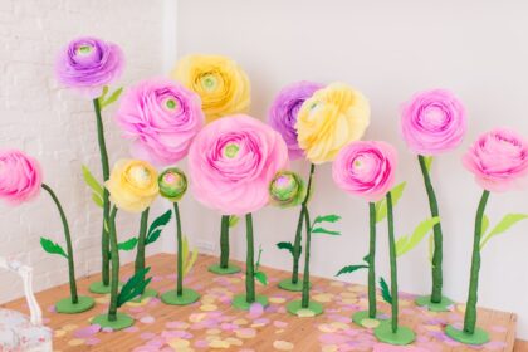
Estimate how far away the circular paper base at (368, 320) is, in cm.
311.2
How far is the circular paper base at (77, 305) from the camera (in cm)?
293.9
